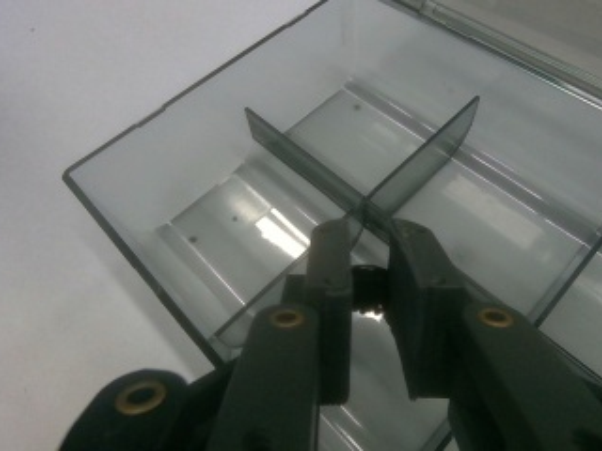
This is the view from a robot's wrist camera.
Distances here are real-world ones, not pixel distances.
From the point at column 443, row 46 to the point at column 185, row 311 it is 165 mm.
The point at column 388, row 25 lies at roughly 203 mm from the camera.
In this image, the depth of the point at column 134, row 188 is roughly 140 mm.
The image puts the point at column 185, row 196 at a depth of 162 mm.
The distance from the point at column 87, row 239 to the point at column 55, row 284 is 20 mm.
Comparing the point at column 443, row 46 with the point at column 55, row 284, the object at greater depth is the point at column 443, row 46.
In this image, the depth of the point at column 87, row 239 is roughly 165 mm.
